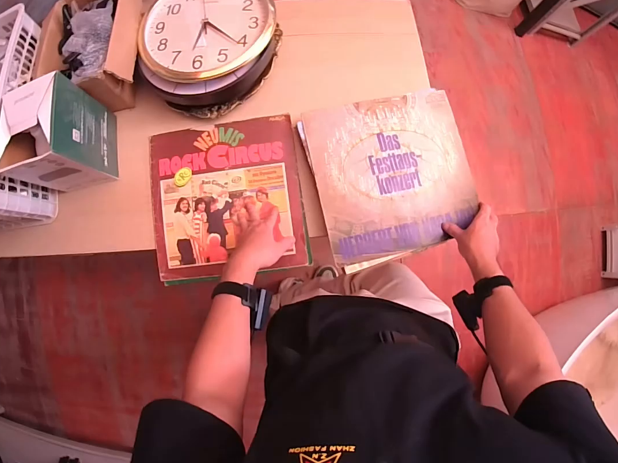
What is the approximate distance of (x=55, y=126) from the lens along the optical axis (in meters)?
0.454

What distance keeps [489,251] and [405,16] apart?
583 millimetres

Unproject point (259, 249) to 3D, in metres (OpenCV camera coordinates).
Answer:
(-0.079, 0.030, 0.569)

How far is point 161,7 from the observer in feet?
2.006

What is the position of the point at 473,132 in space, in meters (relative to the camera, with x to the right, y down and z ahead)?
(0.777, -0.465, 1.513)

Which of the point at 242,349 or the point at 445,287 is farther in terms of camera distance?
the point at 445,287

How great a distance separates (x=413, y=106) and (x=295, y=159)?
267 millimetres

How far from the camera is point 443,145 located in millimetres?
677

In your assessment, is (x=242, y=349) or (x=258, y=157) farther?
(x=258, y=157)

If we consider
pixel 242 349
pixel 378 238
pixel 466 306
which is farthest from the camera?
pixel 378 238

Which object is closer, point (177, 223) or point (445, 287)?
point (177, 223)

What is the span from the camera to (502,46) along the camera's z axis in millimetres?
1481

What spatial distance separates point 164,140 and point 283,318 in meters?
0.445

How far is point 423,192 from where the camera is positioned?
2.221ft

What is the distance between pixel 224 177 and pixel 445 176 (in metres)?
0.448

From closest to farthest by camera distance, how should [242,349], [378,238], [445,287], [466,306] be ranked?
[242,349] → [466,306] → [378,238] → [445,287]

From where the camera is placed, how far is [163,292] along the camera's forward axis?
4.714ft

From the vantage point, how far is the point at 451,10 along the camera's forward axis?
149.0cm

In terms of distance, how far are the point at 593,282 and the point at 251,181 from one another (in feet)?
6.072

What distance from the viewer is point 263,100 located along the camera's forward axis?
2.287 ft

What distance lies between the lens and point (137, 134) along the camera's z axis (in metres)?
0.704

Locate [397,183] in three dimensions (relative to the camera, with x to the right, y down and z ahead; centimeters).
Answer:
(17.2, -9.2, 67.3)

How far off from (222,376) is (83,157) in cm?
46.2
